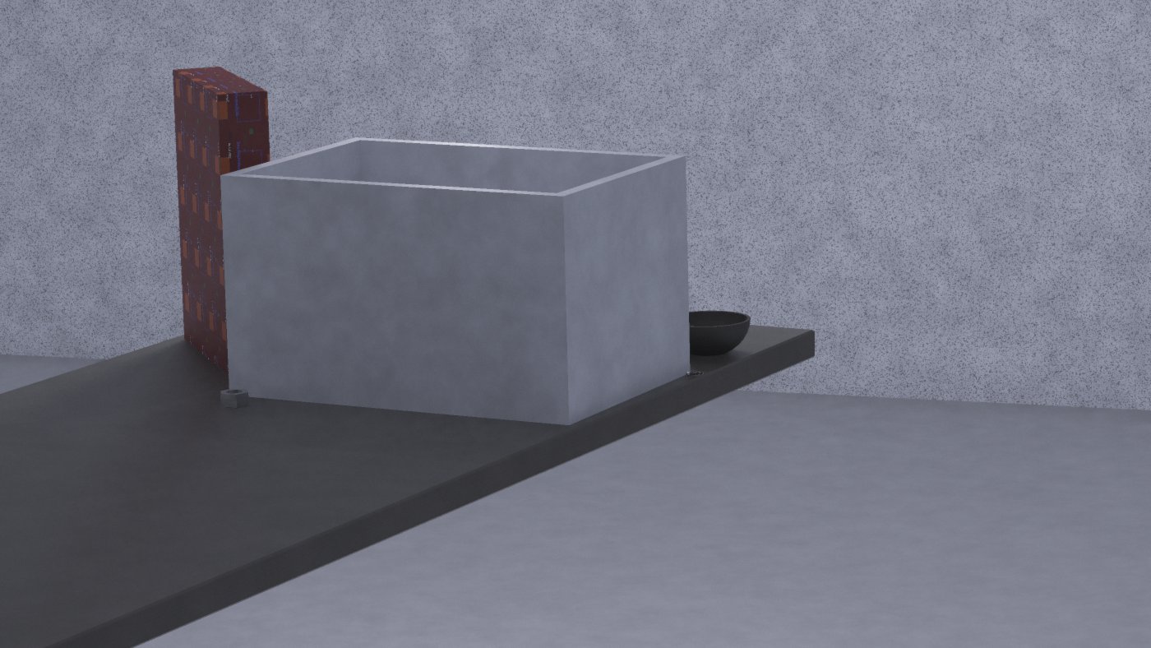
Along the optical axis, point (177, 284) is offset behind point (334, 289) by 3.78 metres.
distance from the bowl at pixel (716, 331) to point (633, 325) is roughly 0.19 metres
The bowl at pixel (716, 331) appears at a camera distance of 4.31 metres.
The distance between the lens and point (633, 325) is 4.14 metres.
Measured point to point, point (177, 284) and point (334, 289) are 3.81 metres apart.
The image puts point (459, 354) at a depth of 4.07 metres.
Relative to the camera, point (649, 249) sits at a depth of 4.15 metres.
